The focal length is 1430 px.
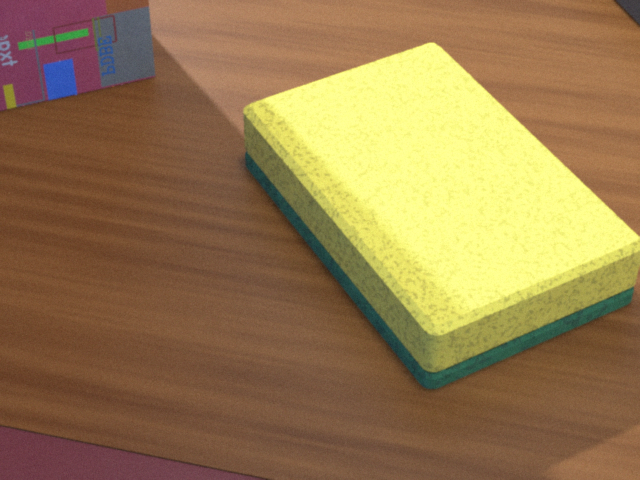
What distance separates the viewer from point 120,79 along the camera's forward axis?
47.7cm

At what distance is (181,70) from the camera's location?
0.486 meters

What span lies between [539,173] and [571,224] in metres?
0.022

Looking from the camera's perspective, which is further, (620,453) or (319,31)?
(319,31)

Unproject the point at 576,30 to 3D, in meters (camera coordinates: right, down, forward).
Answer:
(0.091, -0.074, 0.504)

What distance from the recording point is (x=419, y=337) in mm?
373

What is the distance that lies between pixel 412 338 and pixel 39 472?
0.102 m

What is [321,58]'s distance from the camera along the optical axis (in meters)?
0.491

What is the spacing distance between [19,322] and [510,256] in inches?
5.43

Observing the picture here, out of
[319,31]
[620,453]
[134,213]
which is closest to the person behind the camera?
[620,453]

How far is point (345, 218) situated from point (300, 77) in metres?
0.101

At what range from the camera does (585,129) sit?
0.464 metres

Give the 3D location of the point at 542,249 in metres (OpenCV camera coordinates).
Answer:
(0.061, 0.003, 0.388)

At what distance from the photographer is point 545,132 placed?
1.518 feet

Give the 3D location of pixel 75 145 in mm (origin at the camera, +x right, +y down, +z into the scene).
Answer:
(-78, -30, 456)

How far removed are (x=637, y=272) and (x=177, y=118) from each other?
0.159 meters

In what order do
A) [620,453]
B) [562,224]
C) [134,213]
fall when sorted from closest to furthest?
[620,453] → [562,224] → [134,213]

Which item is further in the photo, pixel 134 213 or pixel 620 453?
pixel 134 213

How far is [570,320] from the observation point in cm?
39.5

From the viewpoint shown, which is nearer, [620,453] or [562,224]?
[620,453]

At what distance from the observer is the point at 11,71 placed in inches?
18.08

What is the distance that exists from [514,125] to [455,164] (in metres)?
0.026

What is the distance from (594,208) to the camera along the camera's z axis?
400 millimetres
